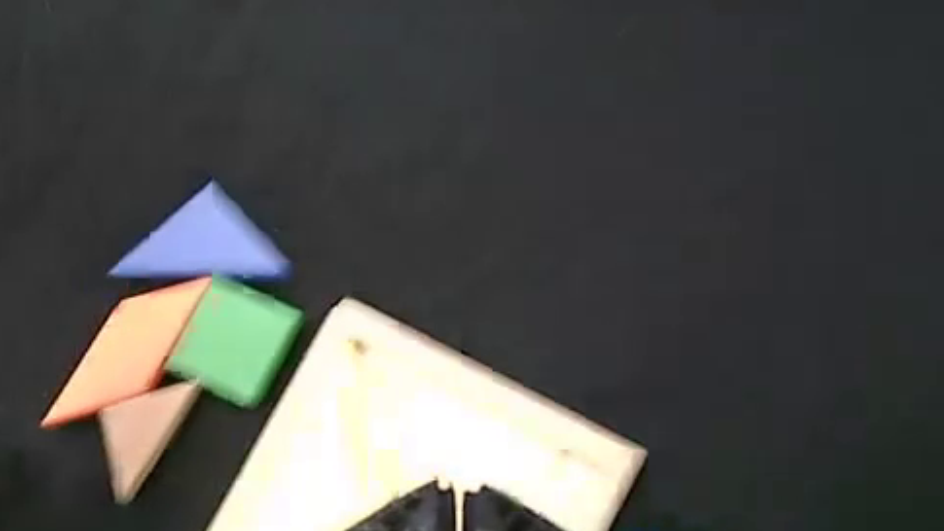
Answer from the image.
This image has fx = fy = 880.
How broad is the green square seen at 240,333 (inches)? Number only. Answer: 1.4
